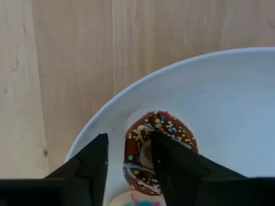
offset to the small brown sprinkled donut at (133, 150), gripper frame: right 0.2 cm; down 0.3 cm; back 0.9 cm
